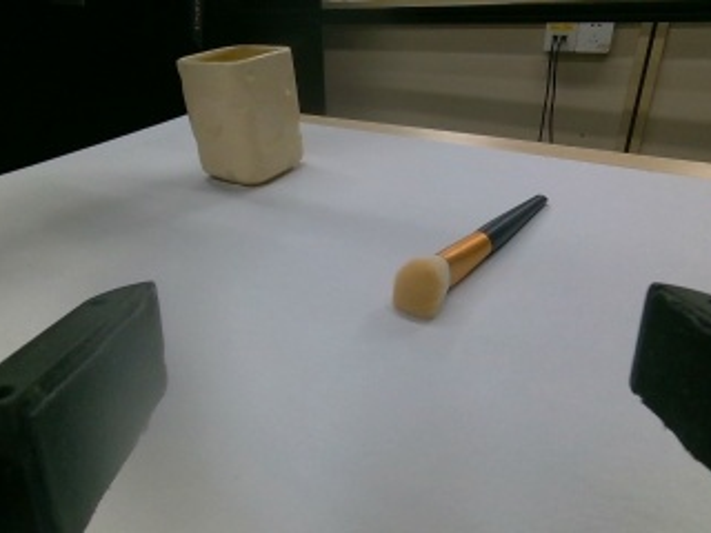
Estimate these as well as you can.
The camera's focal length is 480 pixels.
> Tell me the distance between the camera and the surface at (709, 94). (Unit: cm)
around 123.1 centimetres
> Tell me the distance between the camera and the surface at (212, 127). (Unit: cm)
around 42.1 centimetres
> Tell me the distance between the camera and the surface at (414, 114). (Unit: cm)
around 166.4 centimetres
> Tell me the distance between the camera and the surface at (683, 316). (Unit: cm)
around 7.9 centimetres
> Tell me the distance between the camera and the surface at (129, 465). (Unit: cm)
around 19.5 centimetres
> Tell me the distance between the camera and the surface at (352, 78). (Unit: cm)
around 172.5 centimetres
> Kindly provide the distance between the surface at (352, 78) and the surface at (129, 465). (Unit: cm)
around 170.7 centimetres
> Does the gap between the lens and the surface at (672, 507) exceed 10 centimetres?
yep
